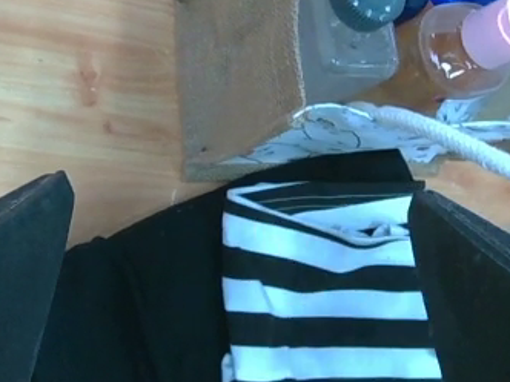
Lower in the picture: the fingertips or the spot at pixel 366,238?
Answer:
the spot at pixel 366,238
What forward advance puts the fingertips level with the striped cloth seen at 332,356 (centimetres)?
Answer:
5.0 centimetres
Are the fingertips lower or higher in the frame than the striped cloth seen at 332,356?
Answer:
higher
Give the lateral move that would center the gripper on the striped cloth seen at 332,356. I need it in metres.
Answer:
right by 0.057 metres
